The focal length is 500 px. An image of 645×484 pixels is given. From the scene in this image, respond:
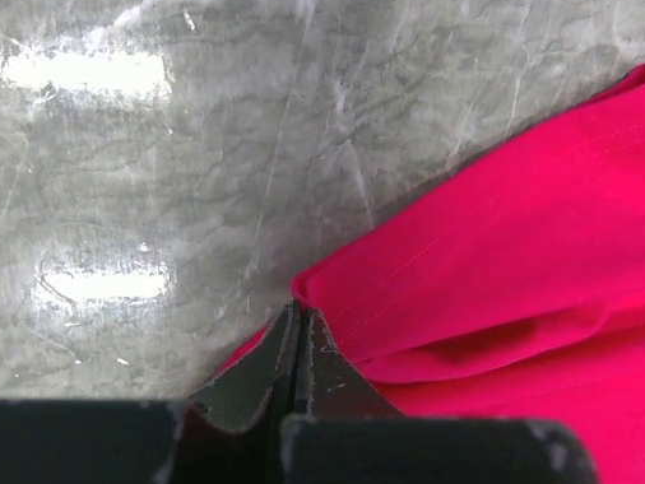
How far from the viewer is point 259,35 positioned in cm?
15.4

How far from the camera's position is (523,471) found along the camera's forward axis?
30 millimetres

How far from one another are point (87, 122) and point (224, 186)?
0.045 metres

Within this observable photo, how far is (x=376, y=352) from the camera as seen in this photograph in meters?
0.189

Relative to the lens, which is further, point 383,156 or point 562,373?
point 562,373

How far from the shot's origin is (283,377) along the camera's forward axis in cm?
9.1

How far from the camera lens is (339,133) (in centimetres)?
16.8

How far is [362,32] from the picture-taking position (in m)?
0.159

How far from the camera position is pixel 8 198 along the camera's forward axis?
0.505 ft

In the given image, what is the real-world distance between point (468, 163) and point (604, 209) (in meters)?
0.059

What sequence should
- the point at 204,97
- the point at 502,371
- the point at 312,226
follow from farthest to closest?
the point at 502,371 → the point at 312,226 → the point at 204,97

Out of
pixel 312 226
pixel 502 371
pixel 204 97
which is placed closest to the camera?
pixel 204 97

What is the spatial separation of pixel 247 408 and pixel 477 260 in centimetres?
13.4

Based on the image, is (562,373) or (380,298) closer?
(380,298)

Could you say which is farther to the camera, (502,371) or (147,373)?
(502,371)

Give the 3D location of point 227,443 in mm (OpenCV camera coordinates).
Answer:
(-8, 17, 42)

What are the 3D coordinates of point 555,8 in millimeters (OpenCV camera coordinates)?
(79, -79, 169)

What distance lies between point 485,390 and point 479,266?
0.190 ft

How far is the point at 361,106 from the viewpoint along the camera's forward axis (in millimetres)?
167

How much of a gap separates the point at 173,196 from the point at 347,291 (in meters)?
0.069

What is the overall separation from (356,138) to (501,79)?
0.055 meters

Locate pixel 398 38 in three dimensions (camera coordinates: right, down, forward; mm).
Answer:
(24, -65, 162)

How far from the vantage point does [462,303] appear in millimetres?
190
